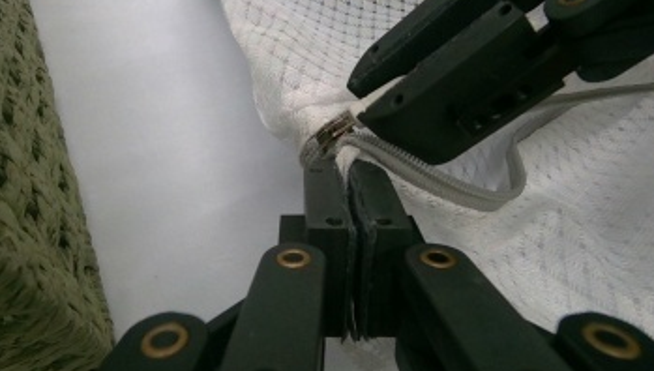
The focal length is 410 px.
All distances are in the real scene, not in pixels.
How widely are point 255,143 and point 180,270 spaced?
5.8 cm

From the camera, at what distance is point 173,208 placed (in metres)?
0.14

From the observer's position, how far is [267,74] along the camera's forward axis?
0.422 feet

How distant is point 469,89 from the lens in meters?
0.08

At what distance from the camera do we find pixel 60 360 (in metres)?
0.09

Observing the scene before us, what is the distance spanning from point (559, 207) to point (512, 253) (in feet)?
0.10

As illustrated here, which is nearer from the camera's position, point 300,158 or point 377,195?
point 377,195

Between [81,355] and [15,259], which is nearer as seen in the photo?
[15,259]

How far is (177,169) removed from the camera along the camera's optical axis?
0.15 metres

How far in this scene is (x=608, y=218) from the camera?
14.5cm

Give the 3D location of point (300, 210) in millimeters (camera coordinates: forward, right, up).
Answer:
(143, -10, -9)

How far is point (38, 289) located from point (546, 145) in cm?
17.2

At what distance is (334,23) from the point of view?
0.19 m

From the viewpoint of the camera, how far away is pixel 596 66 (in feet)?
0.27

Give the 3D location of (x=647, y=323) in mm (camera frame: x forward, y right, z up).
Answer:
(111, 82, -35)

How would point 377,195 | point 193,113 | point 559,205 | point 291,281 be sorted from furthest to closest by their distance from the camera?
point 193,113 → point 559,205 → point 377,195 → point 291,281

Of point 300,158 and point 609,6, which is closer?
point 609,6

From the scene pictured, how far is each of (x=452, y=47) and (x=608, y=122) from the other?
134 mm

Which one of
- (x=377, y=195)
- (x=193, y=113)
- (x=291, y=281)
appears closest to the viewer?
(x=291, y=281)

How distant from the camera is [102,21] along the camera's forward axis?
0.649ft

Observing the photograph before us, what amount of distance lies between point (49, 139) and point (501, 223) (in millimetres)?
146

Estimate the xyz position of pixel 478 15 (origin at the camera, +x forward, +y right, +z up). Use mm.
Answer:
(100, 37, 41)

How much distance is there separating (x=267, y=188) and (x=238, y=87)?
57 mm
